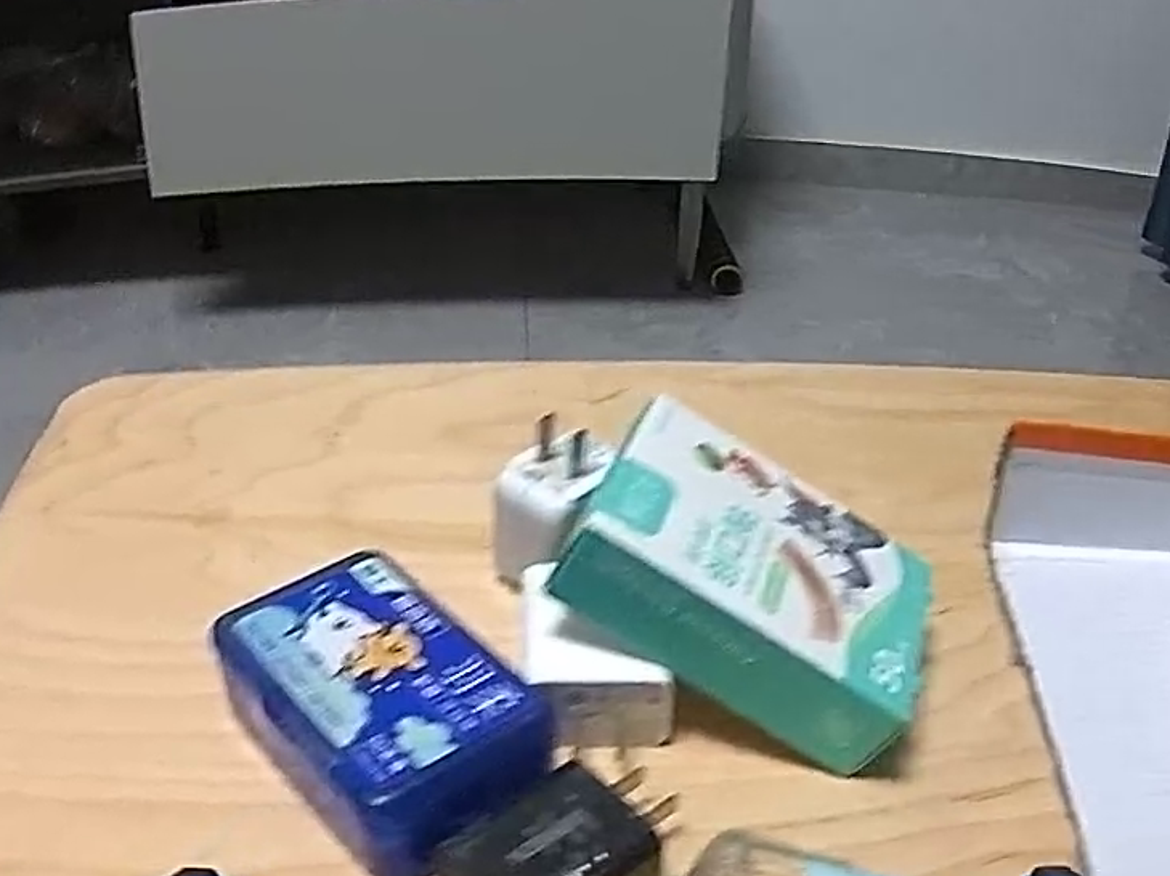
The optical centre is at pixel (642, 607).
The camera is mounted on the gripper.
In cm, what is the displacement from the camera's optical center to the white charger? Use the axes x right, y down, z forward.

(-2.9, -2.6, 31.1)

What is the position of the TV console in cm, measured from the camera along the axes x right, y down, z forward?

(-17.1, -44.9, 93.3)

